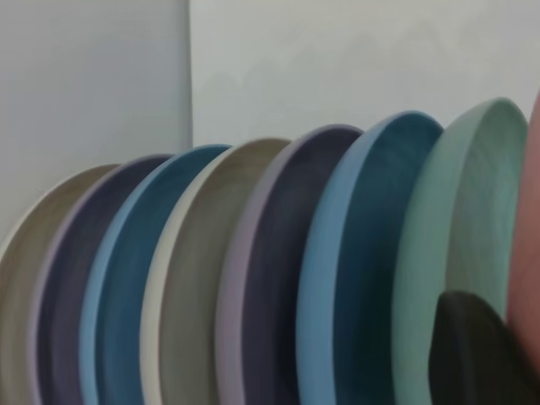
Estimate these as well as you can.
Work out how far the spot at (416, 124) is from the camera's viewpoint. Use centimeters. Around 27.0cm.
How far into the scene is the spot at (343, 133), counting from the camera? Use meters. Estimated at 0.289m.
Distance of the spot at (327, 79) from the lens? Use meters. 0.451m, roughly.
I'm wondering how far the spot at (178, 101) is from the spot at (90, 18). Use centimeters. Best guess: 9.6cm.
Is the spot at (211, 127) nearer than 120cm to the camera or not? yes
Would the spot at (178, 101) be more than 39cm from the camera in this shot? yes
